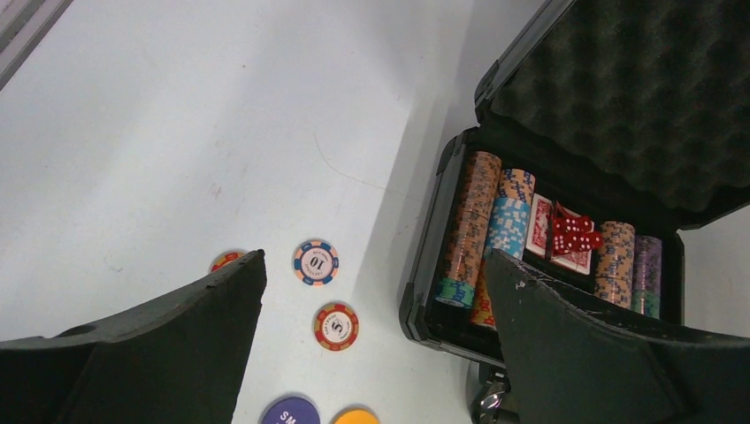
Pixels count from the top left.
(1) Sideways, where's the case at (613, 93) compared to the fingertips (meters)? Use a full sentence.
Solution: The left/right gap between the gripper fingers and the case at (613, 93) measures 0.220m right.
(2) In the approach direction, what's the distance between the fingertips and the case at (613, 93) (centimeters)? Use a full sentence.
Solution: The approach depth from the fingertips to the case at (613, 93) is about 22.8cm.
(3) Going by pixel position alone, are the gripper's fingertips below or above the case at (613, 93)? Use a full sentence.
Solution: The gripper's fingertips appear below the case at (613, 93) in the picture.
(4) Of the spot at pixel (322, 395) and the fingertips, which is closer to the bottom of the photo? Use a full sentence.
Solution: The spot at pixel (322, 395) is closer to the bottom edge than the fingertips.
